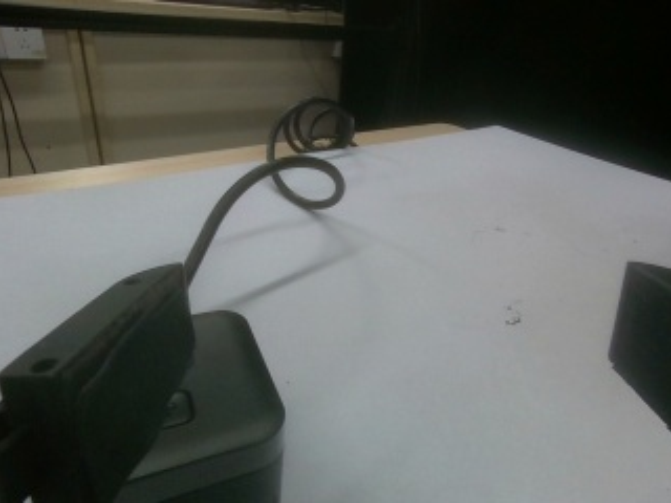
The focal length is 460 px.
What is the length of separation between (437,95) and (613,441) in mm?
1212

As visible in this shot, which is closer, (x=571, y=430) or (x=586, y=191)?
(x=571, y=430)

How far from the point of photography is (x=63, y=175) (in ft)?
1.448

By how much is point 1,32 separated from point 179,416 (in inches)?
53.00

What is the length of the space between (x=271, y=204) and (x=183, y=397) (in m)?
0.263

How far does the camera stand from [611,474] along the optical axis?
185 mm

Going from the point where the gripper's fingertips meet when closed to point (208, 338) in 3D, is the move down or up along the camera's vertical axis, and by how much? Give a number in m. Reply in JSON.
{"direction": "down", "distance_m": 0.021}

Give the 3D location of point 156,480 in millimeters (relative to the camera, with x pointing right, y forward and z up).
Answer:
(-44, 113, -56)

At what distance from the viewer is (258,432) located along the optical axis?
0.405ft

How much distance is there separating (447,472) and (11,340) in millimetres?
211

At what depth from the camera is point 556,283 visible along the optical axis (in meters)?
0.313

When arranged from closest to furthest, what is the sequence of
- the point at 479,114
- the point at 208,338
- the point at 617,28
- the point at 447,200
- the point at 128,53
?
the point at 208,338
the point at 447,200
the point at 617,28
the point at 479,114
the point at 128,53

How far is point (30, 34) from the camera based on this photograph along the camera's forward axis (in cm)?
113.4

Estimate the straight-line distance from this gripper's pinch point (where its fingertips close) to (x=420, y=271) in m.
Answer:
0.204

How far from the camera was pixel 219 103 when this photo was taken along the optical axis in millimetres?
1522

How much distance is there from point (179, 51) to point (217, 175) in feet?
3.788

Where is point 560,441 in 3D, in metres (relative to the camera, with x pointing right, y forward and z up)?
(0.101, 0.198, -0.085)

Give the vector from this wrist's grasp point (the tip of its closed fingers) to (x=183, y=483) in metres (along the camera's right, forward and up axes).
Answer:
(-0.053, 0.004, -0.051)

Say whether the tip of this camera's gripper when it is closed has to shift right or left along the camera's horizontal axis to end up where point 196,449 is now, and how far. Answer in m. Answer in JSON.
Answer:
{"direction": "left", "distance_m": 0.050}

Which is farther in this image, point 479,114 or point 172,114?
point 172,114

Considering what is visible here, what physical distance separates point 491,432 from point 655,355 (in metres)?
0.137

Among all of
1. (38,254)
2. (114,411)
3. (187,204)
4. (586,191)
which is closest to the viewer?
(114,411)

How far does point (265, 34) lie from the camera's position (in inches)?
49.97

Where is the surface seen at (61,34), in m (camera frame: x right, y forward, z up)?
(-0.698, 1.189, 0.555)

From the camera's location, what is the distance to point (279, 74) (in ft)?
5.274

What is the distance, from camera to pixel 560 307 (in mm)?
290

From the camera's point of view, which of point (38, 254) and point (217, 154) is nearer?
point (38, 254)
